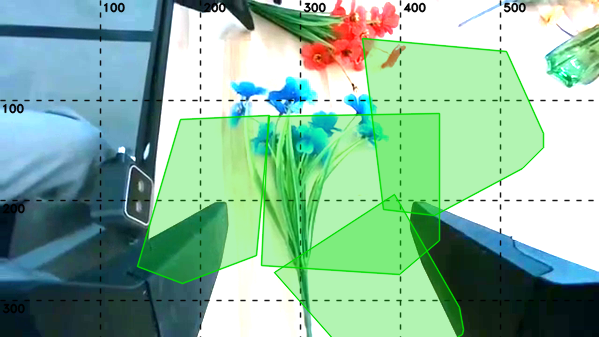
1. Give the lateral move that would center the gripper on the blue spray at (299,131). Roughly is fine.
1 centimeter to the left
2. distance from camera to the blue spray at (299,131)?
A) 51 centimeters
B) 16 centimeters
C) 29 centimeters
C) 29 centimeters
